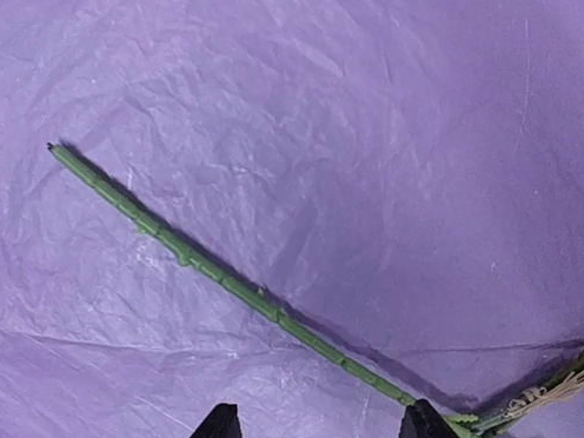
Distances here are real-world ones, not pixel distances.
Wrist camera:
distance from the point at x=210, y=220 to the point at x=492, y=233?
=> approximately 9.8 centimeters
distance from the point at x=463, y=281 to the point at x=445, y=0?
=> approximately 10.0 centimeters
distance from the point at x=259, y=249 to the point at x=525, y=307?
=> approximately 10.3 centimeters
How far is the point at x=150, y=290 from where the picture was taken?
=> approximately 13.3 centimeters
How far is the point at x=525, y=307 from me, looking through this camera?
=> approximately 13.4 centimeters
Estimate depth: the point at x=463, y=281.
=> approximately 13.2 centimeters
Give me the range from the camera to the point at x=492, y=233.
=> approximately 13.0 centimeters
